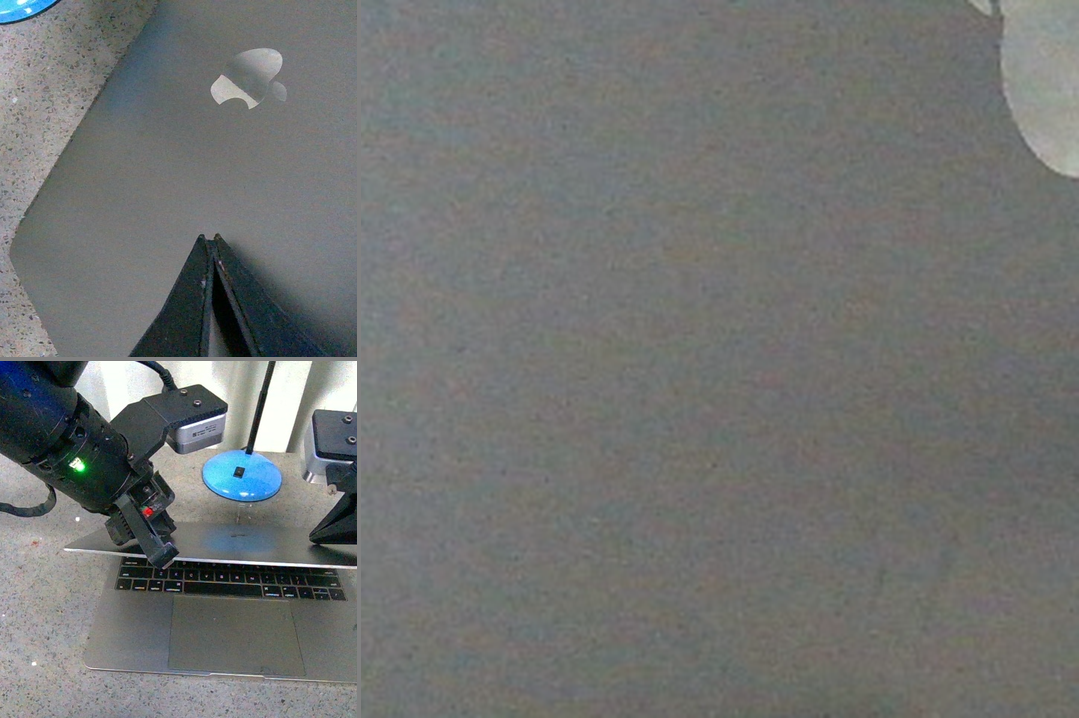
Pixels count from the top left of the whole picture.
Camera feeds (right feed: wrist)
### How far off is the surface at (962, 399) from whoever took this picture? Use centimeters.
10.8 cm

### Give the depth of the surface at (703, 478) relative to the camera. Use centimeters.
9.3 cm

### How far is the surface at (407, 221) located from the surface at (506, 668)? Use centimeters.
3.0 cm

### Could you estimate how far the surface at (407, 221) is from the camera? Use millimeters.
82 mm

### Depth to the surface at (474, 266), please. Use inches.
3.3 in

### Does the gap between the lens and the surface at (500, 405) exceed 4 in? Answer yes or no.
No

